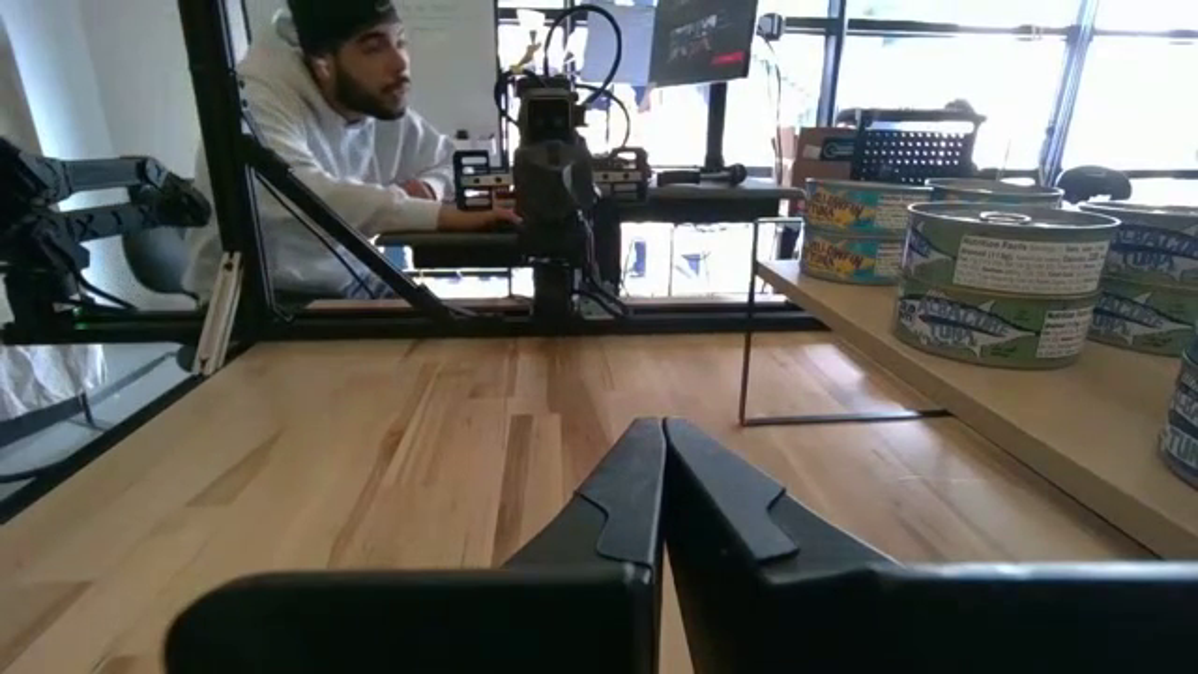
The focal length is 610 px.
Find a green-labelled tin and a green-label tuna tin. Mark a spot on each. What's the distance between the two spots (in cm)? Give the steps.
Green-labelled tin: at (987, 328), depth ~ 27.0 cm
Green-label tuna tin: at (1004, 249), depth ~ 25.8 cm
Offset across the image ~ 3.3 cm
Depth offset = 27.0 - 25.8 = 1.2 cm
Straight-line distance = sqrt(offset across the image**2 + depth offset**2) = sqrt(3.3**2 + 1.2**2) = 3.5 cm
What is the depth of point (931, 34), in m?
3.183
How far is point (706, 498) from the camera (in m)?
0.075
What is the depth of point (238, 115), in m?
0.645
